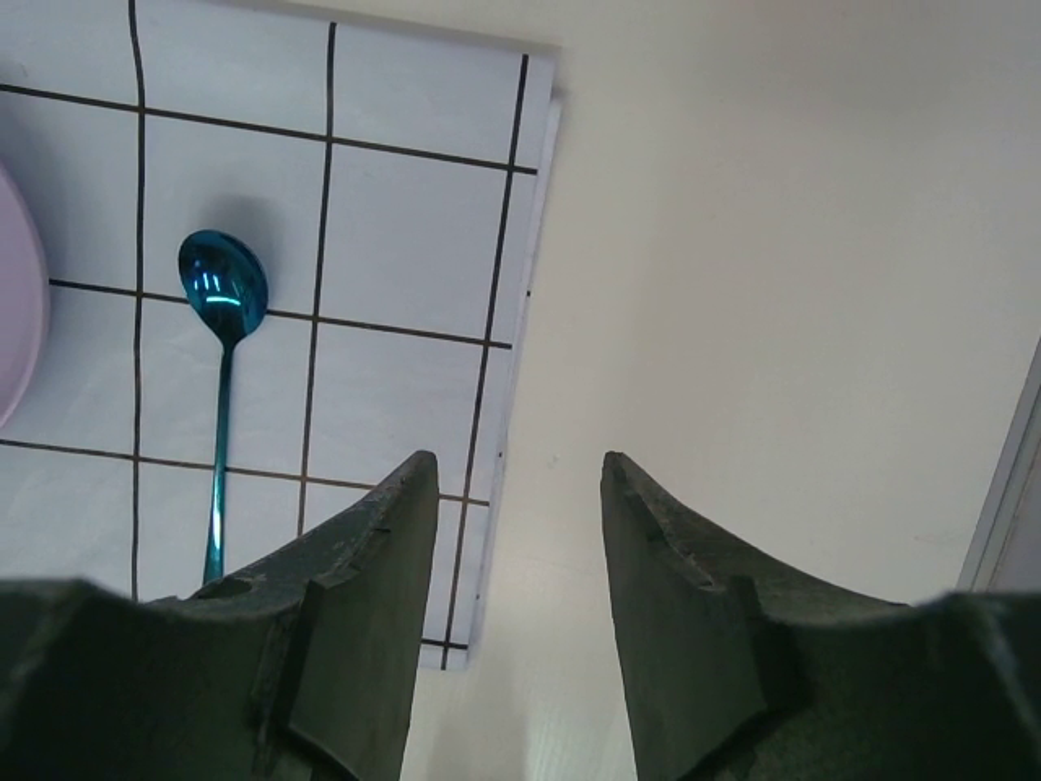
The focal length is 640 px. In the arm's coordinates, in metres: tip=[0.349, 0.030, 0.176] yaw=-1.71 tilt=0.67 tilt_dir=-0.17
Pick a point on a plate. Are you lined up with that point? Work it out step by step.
Plate: pixel (23, 272)
Spot straight below the gripper: (509, 348)
Gap right in the image ≈ -0.218 m
Gap up in the image ≈ 0.037 m
Image right, in the arm's axes = (cos(yaw), sin(yaw)) = (cos(-1.71), sin(-1.71)) = (-0.139, -0.990)
Image up, in the arm's axes = (-sin(yaw), cos(yaw)) = (0.990, -0.139)
Move = gap right · image right + gap up · image up = -0.218 · (-0.139, -0.990) + 0.037 · (0.990, -0.139) = (0.067, 0.211) m
Target = tip + move = (0.349, 0.030) + (0.067, 0.211) = (0.416, 0.241) m
Distance to move = √(0.067² + 0.211²) = 0.221 m
Lined up (within 0.02 m)? 0.221 ≥ 0.02, so no
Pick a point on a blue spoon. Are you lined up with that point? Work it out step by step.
Blue spoon: pixel (222, 275)
Spot straight below the gripper: (509, 348)
Gap right in the image ≈ -0.124 m
Gap up in the image ≈ 0.036 m
Image right, in the arm's axes = (cos(yaw), sin(yaw)) = (cos(-1.71), sin(-1.71)) = (-0.139, -0.990)
Image up, in the arm's axes = (-sin(yaw), cos(yaw)) = (0.990, -0.139)
Move = gap right · image right + gap up · image up = -0.124 · (-0.139, -0.990) + 0.036 · (0.990, -0.139) = (0.053, 0.118) m
Target = tip + move = (0.349, 0.030) + (0.053, 0.118) = (0.402, 0.148) m
Distance to move = √(0.053² + 0.118²) = 0.129 m
Lined up (within 0.02 m)? 0.129 ≥ 0.02, so no
